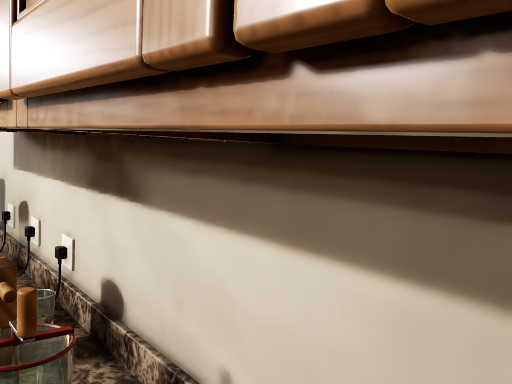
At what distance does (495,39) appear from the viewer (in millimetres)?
96

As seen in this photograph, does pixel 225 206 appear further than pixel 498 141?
Yes

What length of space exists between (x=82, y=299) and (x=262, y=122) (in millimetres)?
1097

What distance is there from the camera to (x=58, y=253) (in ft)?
4.030

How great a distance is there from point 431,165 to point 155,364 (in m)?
0.619

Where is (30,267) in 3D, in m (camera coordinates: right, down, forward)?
(-0.713, 0.239, 1.503)

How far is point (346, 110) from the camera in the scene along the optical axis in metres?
0.126

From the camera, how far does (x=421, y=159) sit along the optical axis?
1.469 ft

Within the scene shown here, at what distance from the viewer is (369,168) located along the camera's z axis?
49.5 cm

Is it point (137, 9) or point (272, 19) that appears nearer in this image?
point (272, 19)

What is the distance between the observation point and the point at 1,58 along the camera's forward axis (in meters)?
0.362

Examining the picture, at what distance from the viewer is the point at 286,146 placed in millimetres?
594

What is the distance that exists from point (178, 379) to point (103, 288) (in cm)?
38.3

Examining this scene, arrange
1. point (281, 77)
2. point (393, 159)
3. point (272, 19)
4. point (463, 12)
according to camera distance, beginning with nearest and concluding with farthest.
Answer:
point (463, 12) → point (272, 19) → point (281, 77) → point (393, 159)

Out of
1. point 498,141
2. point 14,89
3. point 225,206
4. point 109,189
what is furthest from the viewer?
point 109,189

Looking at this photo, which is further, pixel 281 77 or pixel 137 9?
pixel 137 9

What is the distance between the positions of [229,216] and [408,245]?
11.70 inches

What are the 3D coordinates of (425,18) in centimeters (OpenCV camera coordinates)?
(3.4, -3.5, 9.5)

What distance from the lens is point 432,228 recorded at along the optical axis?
44.0 cm

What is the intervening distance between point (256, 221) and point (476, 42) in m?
0.550

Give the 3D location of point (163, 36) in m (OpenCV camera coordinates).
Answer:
(-0.031, -0.053, 0.162)

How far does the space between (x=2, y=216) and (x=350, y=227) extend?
160.5 centimetres

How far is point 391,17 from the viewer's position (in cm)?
10.0
